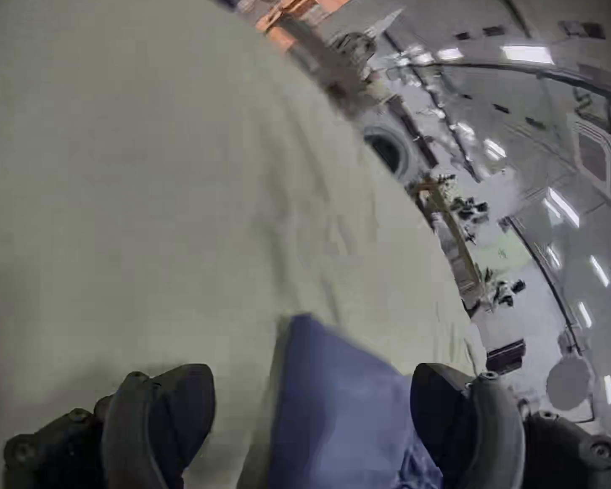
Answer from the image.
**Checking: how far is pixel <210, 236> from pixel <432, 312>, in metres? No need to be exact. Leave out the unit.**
0.49

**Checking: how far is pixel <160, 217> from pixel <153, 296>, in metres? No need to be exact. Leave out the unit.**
0.04

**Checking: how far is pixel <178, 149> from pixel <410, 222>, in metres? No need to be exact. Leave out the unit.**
0.63

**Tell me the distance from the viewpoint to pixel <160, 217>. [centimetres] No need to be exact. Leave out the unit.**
11

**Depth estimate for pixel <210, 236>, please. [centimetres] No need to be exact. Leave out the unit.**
13

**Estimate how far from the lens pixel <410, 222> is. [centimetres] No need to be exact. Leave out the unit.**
64

